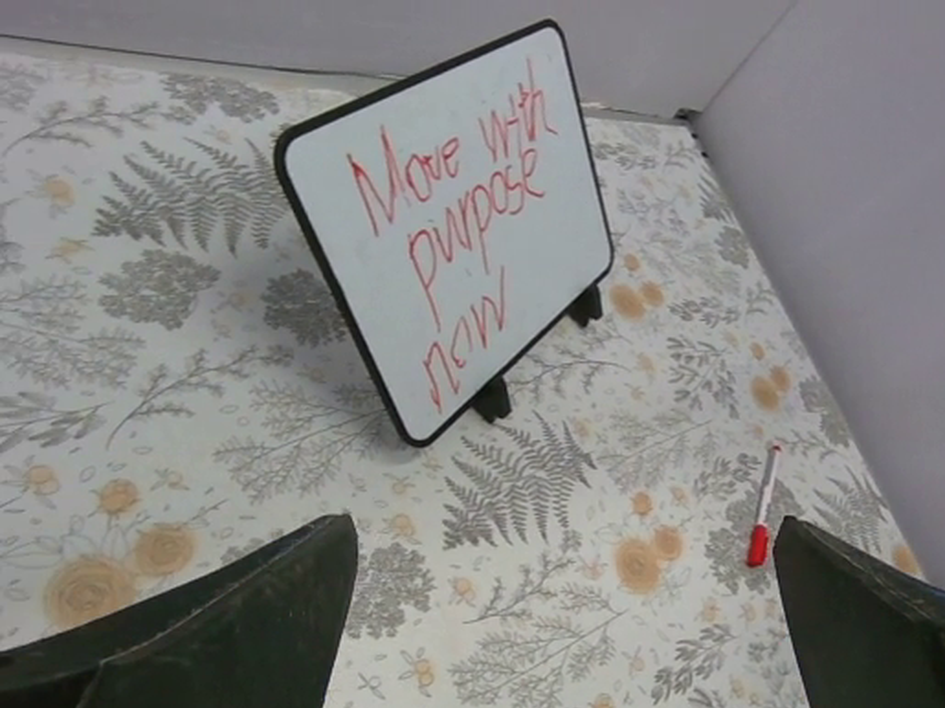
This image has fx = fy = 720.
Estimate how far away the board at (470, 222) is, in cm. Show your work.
True size ~ 20.4 cm
Edge pixels: (409, 80), (525, 347)
Size in pixels = sqrt((525 - 409)**2 + (347 - 80)**2) = 291 px
Depth = focal length * true size / size in pixels = 720 * 20.4 / 291 = 50.5 cm
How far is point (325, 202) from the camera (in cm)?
40.2
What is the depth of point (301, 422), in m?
0.475
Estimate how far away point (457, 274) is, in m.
0.498
